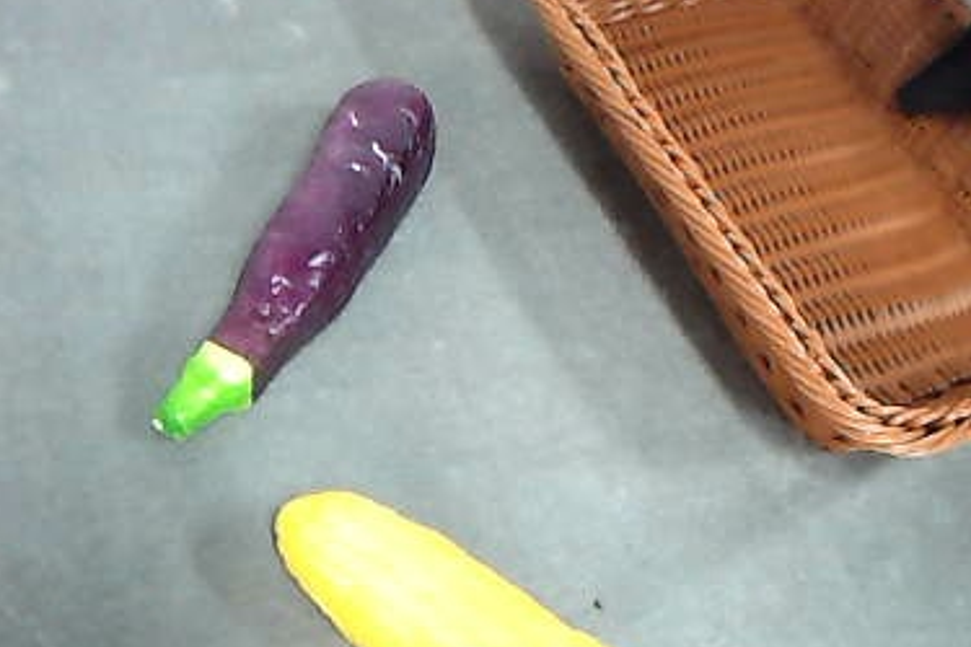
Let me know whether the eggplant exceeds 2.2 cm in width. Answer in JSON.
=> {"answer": true}
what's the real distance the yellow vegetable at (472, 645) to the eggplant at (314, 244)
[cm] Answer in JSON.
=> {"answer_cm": 15.3}
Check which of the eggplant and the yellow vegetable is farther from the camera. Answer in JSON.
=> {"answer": "eggplant"}
